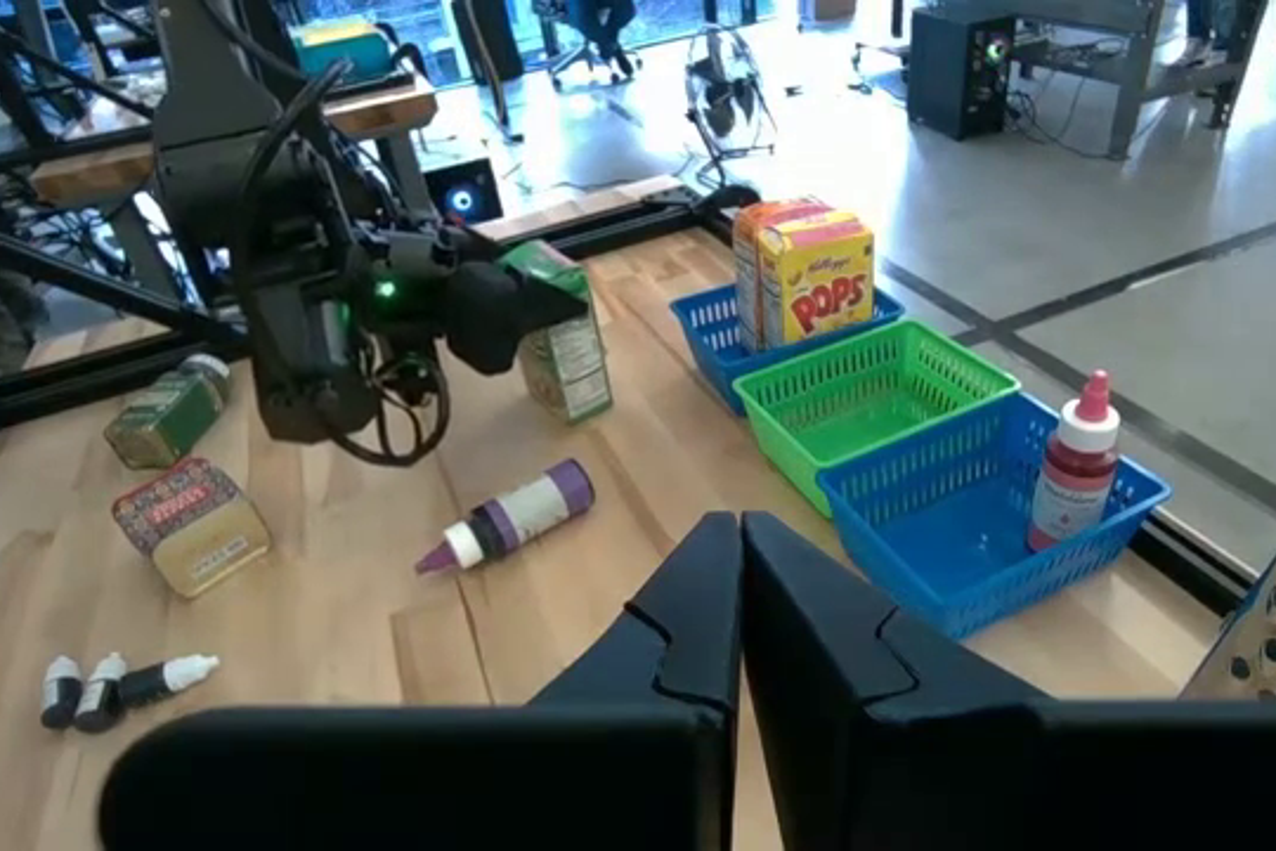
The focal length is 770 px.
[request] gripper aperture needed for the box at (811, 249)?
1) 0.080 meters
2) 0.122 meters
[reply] 1) 0.080 meters
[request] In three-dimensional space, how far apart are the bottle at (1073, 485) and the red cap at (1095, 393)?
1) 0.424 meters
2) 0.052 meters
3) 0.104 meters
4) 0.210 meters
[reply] 2) 0.052 meters
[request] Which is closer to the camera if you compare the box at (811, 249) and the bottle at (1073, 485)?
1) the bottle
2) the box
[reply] 1) the bottle
